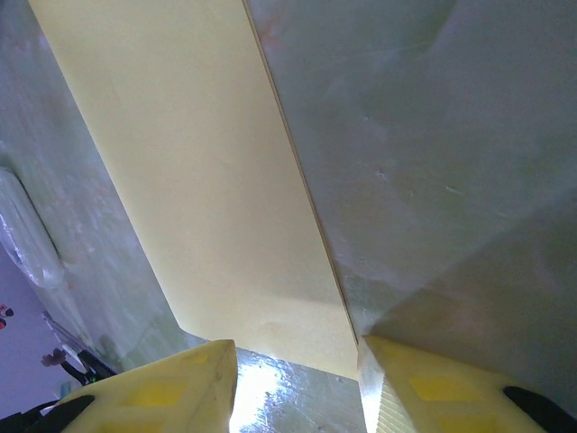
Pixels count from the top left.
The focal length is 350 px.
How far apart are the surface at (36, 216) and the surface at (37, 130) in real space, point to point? Roughly 12.0 cm
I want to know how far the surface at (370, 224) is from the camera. Roughly 7.4 cm
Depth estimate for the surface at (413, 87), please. Roughly 5.6 cm
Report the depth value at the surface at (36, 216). Roughly 27.4 cm
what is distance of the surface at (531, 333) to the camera Roughly 6.2 cm
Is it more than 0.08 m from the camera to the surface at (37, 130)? Yes
